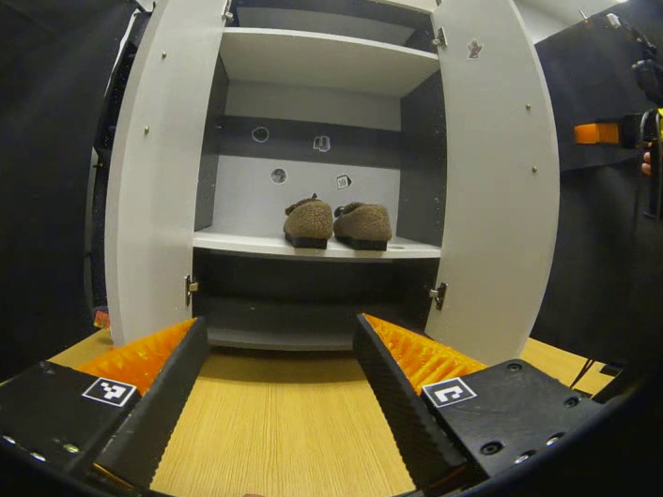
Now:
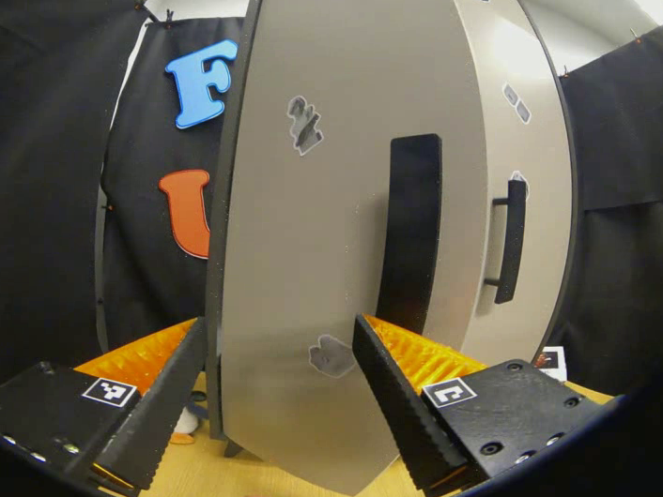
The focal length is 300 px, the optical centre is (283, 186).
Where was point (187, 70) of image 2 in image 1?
hidden
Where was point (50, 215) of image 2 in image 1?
[52, 168]
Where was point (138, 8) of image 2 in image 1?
[129, 1]
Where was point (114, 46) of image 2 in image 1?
[109, 31]
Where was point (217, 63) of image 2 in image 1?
hidden
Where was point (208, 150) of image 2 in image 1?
hidden
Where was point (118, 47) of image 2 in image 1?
[112, 32]
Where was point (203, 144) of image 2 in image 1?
hidden
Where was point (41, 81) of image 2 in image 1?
[50, 60]
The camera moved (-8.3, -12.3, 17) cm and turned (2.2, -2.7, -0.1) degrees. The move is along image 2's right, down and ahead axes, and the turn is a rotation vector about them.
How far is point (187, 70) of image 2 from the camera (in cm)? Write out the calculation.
Match in image 1: hidden, so can't triangulate
Estimated depth ≈ 94.3 cm
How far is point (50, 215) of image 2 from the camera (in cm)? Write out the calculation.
Match in image 1: (52, 168)
Lens distortion: too large to triangulate
Estimated depth ≈ 62.4 cm
